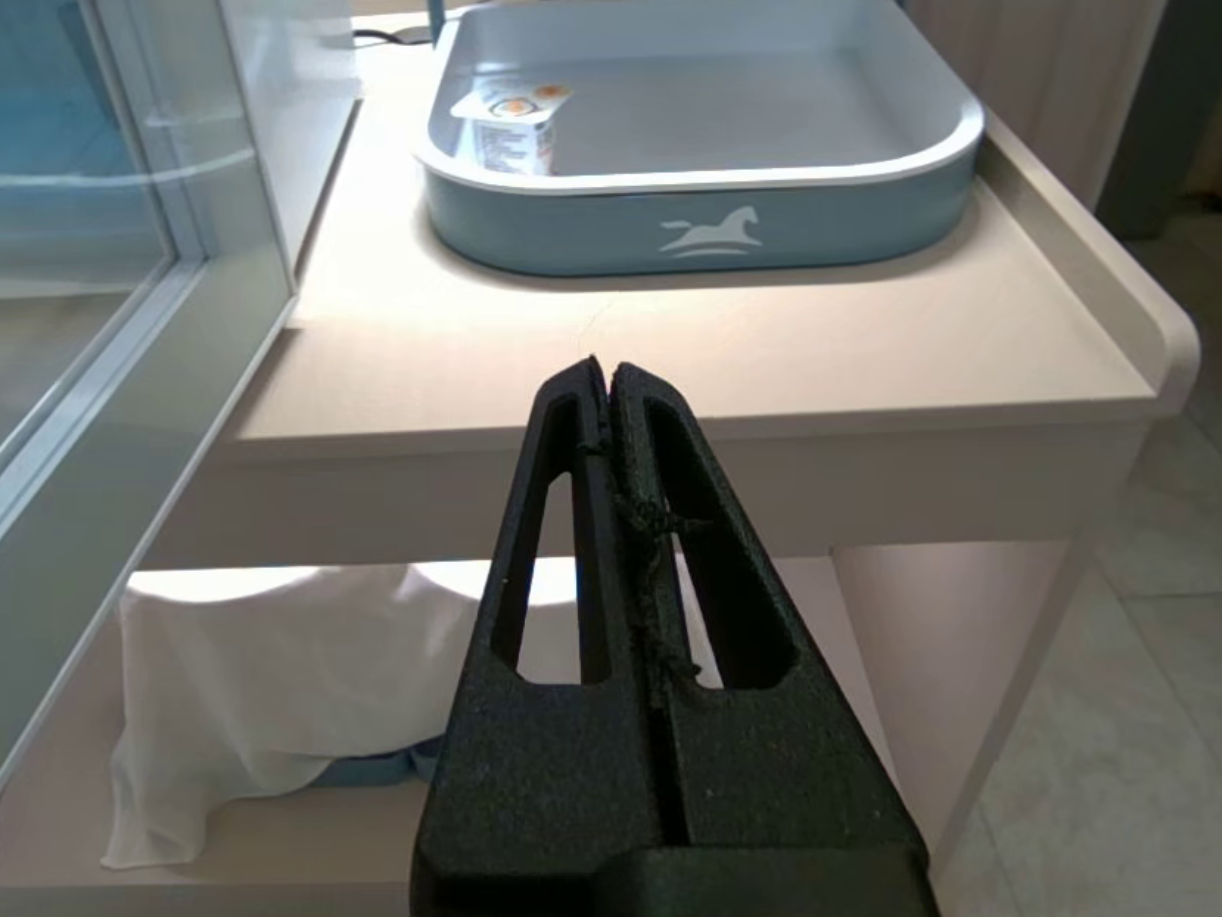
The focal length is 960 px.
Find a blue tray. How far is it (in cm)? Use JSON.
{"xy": [702, 214], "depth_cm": 52.7}
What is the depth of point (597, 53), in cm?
79.6
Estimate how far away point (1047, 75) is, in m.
1.032
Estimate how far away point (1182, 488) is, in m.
1.597
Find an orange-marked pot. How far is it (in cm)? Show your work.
Pixel: (513, 127)
Edges: (462, 119), (552, 131)
Apparent size = sqrt((552 - 462)^2 + (131 - 119)^2) = 91 px
True size: about 5.6 cm
Depth = focal length * true size / apparent size = 960 * 5.6 / 91 = 59.1 cm
